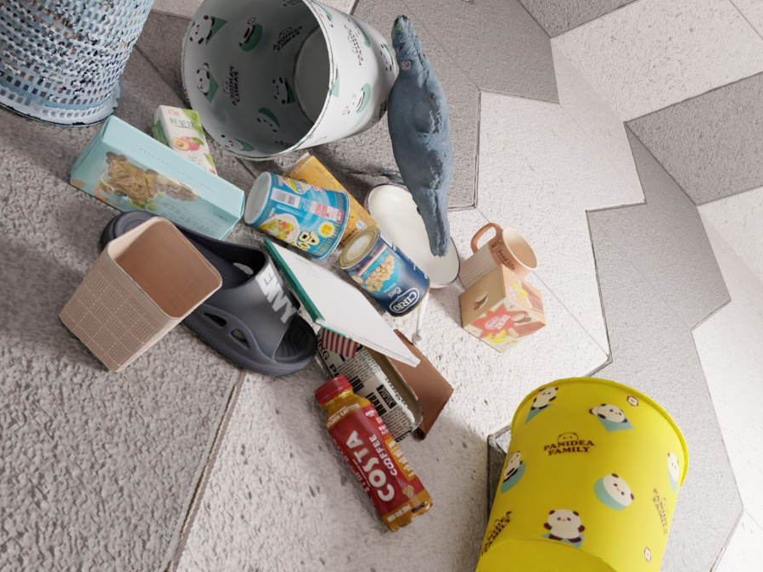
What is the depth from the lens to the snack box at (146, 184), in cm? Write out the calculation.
Edges: (86, 146), (232, 231)
Actual span across the line of sight ≈ 18.6 cm
Span in pixels = √((232 − 86)² + (231 − 146)²) = 169 px
Focal length ≈ 780 px
Distance = focal length × actual span / span in pixels = 780 × 18.6 / 169 = 85.8 cm
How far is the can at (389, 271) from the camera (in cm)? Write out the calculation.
Edges: (349, 239), (417, 306)
Actual span across the line of sight ≈ 13.0 cm
Span in pixels = √((417 − 349)² + (306 − 239)²) = 95 px
Distance = focal length × actual span / span in pixels = 780 × 13.0 / 95 = 106.7 cm
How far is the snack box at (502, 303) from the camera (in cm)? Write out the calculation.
Edges: (469, 333), (533, 286)
Actual span across the line of sight ≈ 12.4 cm
Span in pixels = √((533 − 469)² + (333 − 286)²) = 79 px
Distance = focal length × actual span / span in pixels = 780 × 12.4 / 79 = 122.4 cm
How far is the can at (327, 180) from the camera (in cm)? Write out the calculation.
Edges: (299, 159), (358, 232)
Actual span across the line of sight ≈ 13.2 cm
Span in pixels = √((358 − 299)² + (232 − 159)²) = 94 px
Distance = focal length × actual span / span in pixels = 780 × 13.2 / 94 = 109.5 cm
